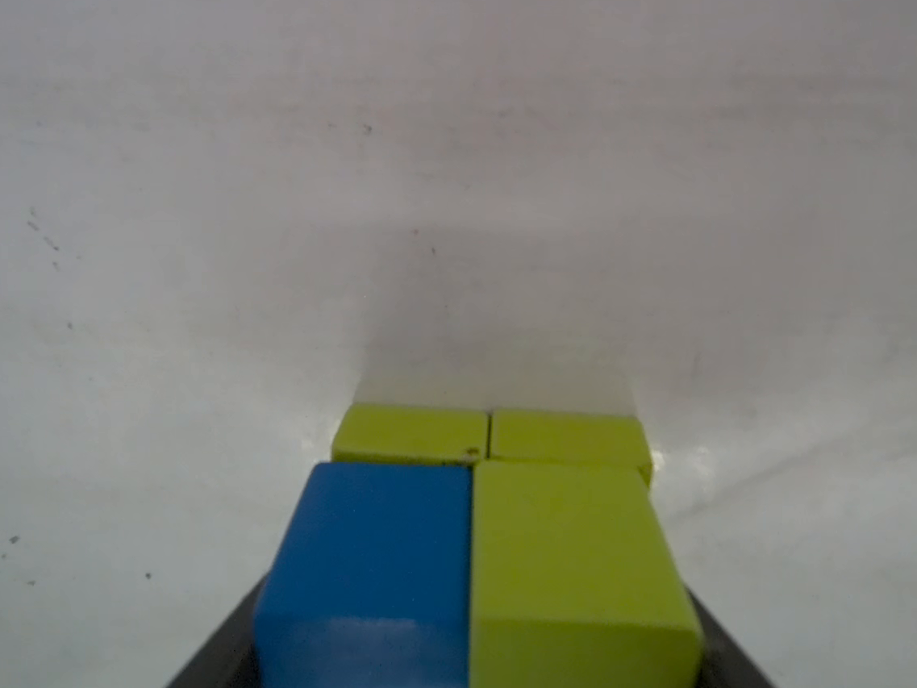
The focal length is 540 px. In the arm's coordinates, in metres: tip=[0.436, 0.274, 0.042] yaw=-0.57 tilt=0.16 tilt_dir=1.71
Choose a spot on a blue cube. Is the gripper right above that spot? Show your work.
Blue cube: at (364, 601)
Where the gripper would land: (462, 603)
Gap right in the picture: about -0.012 m
Gap up in the picture: about 0.016 m
Picture right, in the arm's axes = (cos(yaw), sin(yaw)) = (cos(-0.57), sin(-0.57)) = (0.842, -0.540)
Picture up, in the arm's axes = (-sin(yaw), cos(yaw)) = (0.540, 0.842)
Move = gap right * picture right + gap up * picture up = -0.012 * (0.842, -0.540) + 0.016 * (0.540, 0.842) = (-0.001, 0.020) m
Target = tip + move = (0.436, 0.274) + (-0.001, 0.020) = (0.435, 0.294) m
Length of the move = sqrt((-0.001)^2 + 0.020^2) = 0.02002 m
Lined up (within 0.02 m)? 0.02002 >= 0.02, so no
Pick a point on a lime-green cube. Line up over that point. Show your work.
Lime-green cube: at (585, 627)
Where the gripper would land: (462, 603)
Gap right in the picture: about 0.018 m
Gap up in the picture: about 0.018 m (measured in the arm's xy plane; from this camera angle, the point appears below the landing spot)
Picture right, in the arm's axes = (cos(yaw), sin(yaw)) = (cos(-0.57), sin(-0.57)) = (0.842, -0.540)
Picture up, in the arm's axes = (-sin(yaw), cos(yaw)) = (0.540, 0.842)
Move = gap right * picture right + gap up * picture up = 0.018 * (0.842, -0.540) + 0.018 * (0.540, 0.842) = (0.025, 0.005) m
Target = tip + move = (0.436, 0.274) + (0.025, 0.005) = (0.461, 0.279) m
Length of the move = sqrt(0.025^2 + 0.005^2) = 0.025 m
Lined up before moving (within 0.02 m)? 0.025 >= 0.02, so no
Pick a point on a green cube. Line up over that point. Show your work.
Green cube: at (531, 435)
Where the gripper would land: (462, 603)
Gap right in the picture: about 0.011 m
Gap up in the picture: about 0.019 m
Picture right, in the arm's axes = (cos(yaw), sin(yaw)) = (cos(-0.57), sin(-0.57)) = (0.842, -0.540)
Picture up, in the arm's axes = (-sin(yaw), cos(yaw)) = (0.540, 0.842)
Move = gap right * picture right + gap up * picture up = 0.011 * (0.842, -0.540) + 0.019 * (0.540, 0.842) = (0.020, 0.010) m
Target = tip + move = (0.436, 0.274) + (0.020, 0.010) = (0.456, 0.284) m
Length of the move = sqrt(0.020^2 + 0.010^2) = 0.022 m
Lined up before moving (within 0.02 m)? 0.022 >= 0.02, so no
